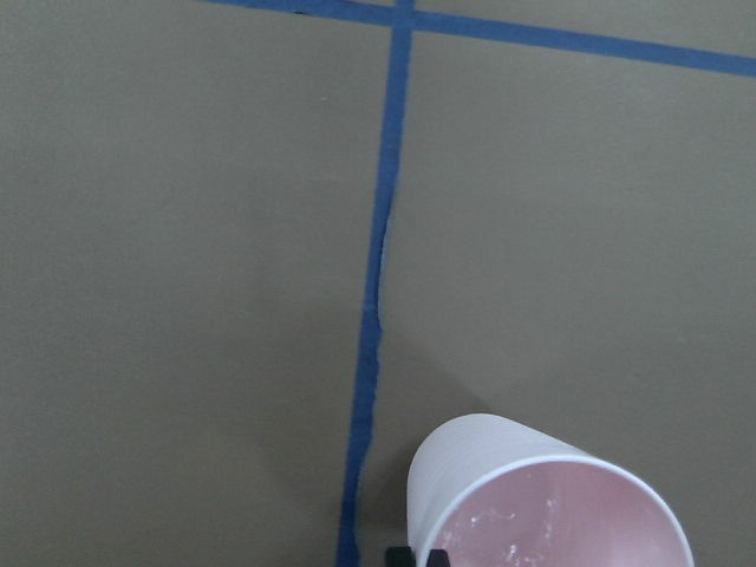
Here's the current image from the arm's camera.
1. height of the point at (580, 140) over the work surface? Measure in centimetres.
0.0
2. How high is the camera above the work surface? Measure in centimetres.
23.9
